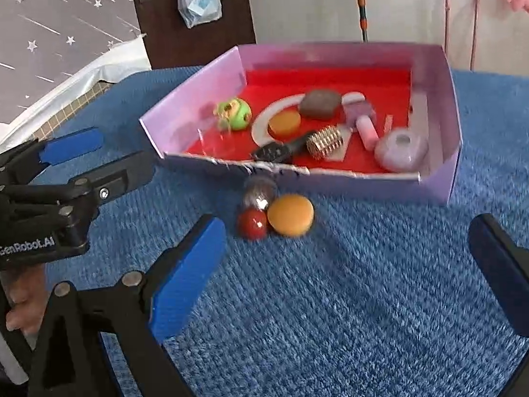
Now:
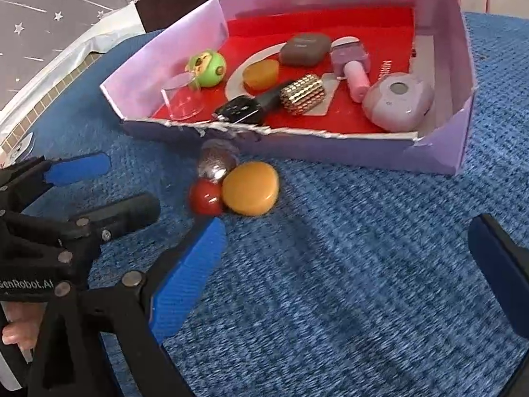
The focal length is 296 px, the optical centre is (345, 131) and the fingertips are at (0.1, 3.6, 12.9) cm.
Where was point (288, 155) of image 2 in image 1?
[316, 190]
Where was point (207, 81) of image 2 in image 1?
[236, 125]
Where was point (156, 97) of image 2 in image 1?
[187, 136]
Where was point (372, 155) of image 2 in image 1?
[385, 191]
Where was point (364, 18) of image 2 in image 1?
[369, 77]
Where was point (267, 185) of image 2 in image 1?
[304, 213]
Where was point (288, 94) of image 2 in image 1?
[313, 141]
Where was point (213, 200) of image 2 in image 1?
[260, 225]
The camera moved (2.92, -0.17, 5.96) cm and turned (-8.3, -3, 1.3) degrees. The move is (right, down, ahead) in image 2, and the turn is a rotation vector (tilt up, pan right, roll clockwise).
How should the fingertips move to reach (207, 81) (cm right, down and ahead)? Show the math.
Match in image 1: (236, 125)
Lens distortion: too large to triangulate
Estimated depth: about 28.0 cm
Right of the camera: about -14.4 cm
Down from the camera: about -5.3 cm
From the fingertips = (right, down, depth) - fingertips = (-14.4, -5.3, 28.0) - (0.1, 3.6, 12.9) = (-14.5, -8.9, 15.1) cm
Is that point where the fingertips would close? no
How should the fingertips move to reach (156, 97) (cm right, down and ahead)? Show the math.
Match in image 1: (187, 136)
Lens distortion: too large to triangulate
Estimated depth: about 27.6 cm
Right of the camera: about -20.9 cm
Down from the camera: about -3.7 cm
From the fingertips = (right, down, depth) - fingertips = (-20.9, -3.7, 27.6) - (0.1, 3.6, 12.9) = (-21.0, -7.3, 14.7) cm
Is that point where the fingertips would close? no
